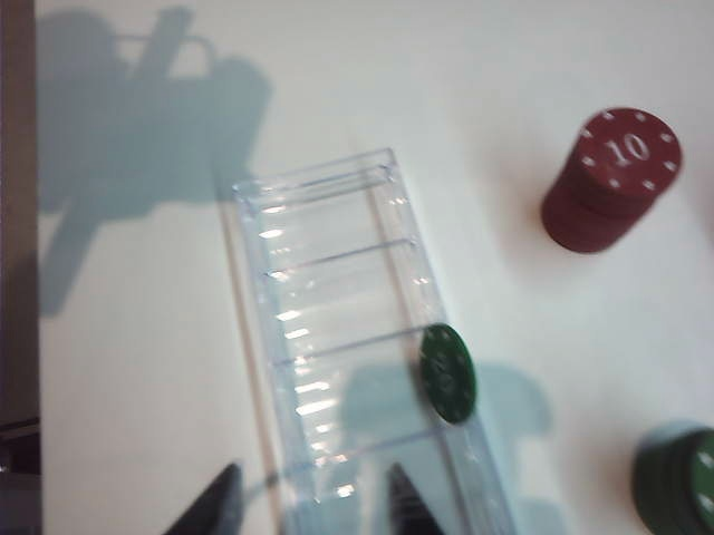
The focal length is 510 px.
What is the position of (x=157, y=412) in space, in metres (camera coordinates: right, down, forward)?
(-0.089, 0.063, 0.220)

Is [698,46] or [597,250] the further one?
[698,46]

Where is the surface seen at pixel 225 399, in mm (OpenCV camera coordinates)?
(-60, 58, 220)

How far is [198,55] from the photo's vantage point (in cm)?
28.7

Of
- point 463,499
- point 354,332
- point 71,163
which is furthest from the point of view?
point 71,163

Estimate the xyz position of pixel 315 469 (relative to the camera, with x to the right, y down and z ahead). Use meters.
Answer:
(-0.020, 0.084, 0.209)

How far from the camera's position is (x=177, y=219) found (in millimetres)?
252

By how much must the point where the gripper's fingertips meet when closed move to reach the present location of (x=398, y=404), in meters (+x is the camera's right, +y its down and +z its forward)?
(0.024, 0.022, 0.120)

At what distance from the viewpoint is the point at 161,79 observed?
0.926ft

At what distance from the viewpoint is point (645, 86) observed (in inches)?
10.42

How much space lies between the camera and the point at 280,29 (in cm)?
29.0

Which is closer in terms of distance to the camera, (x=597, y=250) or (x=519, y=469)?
(x=519, y=469)

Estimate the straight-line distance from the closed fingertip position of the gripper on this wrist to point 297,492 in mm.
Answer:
124

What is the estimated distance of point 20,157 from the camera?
0.888ft

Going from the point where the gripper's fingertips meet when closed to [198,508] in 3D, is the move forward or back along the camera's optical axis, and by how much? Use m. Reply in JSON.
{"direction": "back", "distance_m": 0.018}

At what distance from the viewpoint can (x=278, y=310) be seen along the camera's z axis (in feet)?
0.764

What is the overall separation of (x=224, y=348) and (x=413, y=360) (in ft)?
0.277

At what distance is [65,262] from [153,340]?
6.2 centimetres

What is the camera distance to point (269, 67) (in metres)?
0.282

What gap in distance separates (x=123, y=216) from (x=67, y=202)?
32mm

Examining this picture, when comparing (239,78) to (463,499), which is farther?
(239,78)

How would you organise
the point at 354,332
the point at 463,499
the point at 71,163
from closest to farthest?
1. the point at 463,499
2. the point at 354,332
3. the point at 71,163

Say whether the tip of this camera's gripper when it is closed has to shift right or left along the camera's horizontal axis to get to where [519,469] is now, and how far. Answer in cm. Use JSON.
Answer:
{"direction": "right", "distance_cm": 7.2}

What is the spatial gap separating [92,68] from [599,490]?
0.329m

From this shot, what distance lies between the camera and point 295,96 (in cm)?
27.4

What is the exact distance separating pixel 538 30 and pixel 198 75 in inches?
7.45

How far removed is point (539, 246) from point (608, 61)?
0.116m
